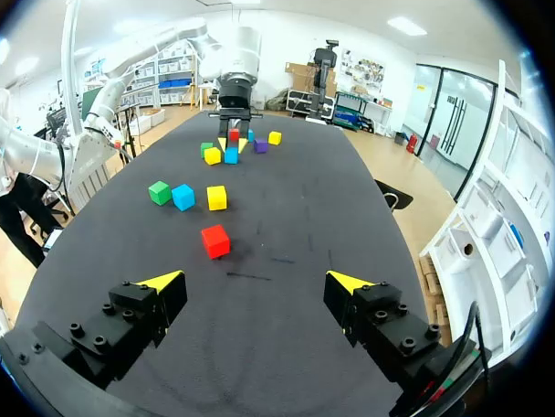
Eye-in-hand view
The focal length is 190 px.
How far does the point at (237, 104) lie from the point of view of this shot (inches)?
roughly 15.9in
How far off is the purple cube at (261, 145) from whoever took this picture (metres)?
roughly 0.500m
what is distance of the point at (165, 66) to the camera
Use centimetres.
roughly 309.2cm
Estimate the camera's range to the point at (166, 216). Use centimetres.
roughly 29.2cm
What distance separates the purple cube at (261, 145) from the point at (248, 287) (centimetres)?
roughly 38.2cm
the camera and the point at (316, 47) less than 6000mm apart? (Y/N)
Y
